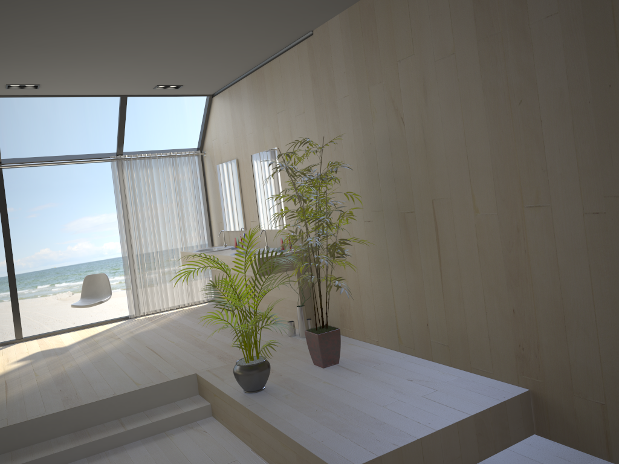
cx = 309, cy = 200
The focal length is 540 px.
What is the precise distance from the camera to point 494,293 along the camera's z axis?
10.9 feet

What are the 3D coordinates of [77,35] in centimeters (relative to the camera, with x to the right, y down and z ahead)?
(-182, -128, 419)

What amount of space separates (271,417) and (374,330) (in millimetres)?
1464

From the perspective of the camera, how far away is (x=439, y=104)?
3551 millimetres

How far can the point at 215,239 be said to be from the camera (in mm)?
7417

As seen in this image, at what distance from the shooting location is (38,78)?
5.23m

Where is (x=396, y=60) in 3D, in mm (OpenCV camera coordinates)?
(627, -1006, 3865)

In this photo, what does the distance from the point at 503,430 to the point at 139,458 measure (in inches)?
89.6

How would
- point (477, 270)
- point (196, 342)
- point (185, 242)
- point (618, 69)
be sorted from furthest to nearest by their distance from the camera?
point (185, 242) → point (196, 342) → point (477, 270) → point (618, 69)

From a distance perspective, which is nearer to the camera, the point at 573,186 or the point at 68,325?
the point at 573,186

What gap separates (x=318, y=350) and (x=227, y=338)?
62.4 inches

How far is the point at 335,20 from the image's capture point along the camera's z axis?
4.46m

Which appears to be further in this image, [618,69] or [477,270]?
[477,270]

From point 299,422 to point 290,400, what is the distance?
35 centimetres

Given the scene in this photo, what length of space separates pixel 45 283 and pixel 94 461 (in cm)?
1366

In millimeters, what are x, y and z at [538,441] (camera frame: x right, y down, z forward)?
(1314, 1388, 3066)

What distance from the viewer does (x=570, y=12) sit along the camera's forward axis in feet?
8.89

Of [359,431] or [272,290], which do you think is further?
[272,290]

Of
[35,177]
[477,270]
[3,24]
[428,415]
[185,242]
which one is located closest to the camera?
[428,415]

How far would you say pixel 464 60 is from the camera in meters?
3.33

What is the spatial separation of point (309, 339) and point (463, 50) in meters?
2.33

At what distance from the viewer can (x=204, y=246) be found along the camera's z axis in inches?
289

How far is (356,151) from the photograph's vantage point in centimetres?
439
